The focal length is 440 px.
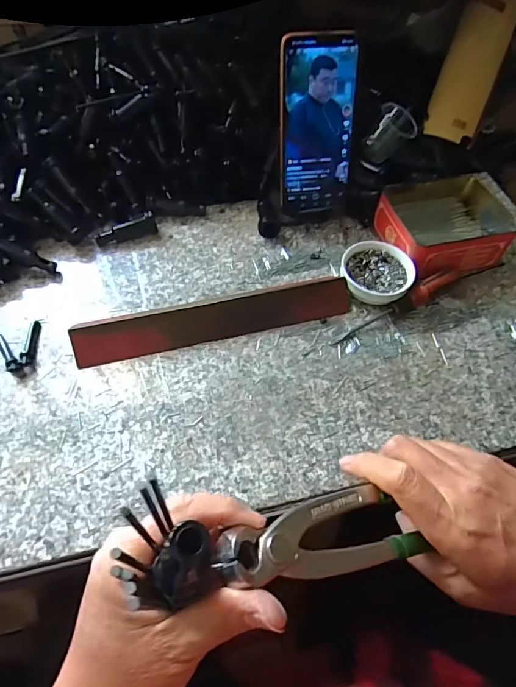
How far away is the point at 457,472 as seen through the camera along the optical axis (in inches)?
9.98

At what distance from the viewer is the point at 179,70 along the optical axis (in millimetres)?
517

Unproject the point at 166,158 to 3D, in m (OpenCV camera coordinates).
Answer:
(-0.107, -0.215, 0.514)

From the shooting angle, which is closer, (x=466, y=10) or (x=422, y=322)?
(x=422, y=322)

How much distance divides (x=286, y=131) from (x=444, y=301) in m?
0.24

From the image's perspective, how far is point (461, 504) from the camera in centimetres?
23.8

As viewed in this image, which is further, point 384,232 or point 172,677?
point 384,232

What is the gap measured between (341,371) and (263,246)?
0.18 meters

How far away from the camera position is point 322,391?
0.39 m

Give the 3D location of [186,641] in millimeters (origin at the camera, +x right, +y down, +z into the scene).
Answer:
(-31, 129, 190)

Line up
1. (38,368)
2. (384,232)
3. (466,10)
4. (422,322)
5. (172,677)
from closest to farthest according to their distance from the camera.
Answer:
1. (172,677)
2. (38,368)
3. (422,322)
4. (384,232)
5. (466,10)

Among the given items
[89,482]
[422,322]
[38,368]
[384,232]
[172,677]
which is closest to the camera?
[172,677]

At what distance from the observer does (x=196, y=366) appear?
0.40m

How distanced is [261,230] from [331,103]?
143mm

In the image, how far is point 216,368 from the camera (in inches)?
15.82

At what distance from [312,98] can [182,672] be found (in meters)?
0.47

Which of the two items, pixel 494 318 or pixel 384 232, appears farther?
pixel 384 232

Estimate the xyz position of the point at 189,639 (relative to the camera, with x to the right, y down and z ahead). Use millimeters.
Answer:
(-29, 127, 190)

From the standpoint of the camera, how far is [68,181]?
473mm

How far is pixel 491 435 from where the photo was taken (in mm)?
377

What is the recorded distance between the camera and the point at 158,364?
0.40m

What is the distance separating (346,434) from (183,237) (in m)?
0.28

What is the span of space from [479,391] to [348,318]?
137 millimetres
